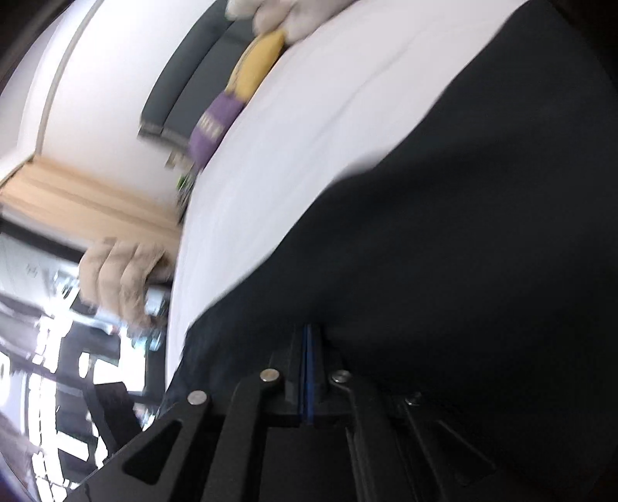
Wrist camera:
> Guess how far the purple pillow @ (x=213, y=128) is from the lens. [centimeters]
97 cm.
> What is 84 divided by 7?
84 divided by 7 is 12.
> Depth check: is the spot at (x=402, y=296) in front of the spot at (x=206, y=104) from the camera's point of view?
Yes.
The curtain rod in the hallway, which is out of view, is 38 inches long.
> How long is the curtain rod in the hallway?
The curtain rod in the hallway is 38 inches long.
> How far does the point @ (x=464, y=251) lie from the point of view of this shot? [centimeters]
9 cm.
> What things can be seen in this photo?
There is a bed with a white sheet, a large black cloth, some pillows, a grey headboard, a folded beige item and a black gripper.
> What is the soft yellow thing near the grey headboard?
It looks like a pillow or cushion.
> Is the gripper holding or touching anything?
The gripper is right up against the black cloth, but it isn't clear whether it is gripping it.
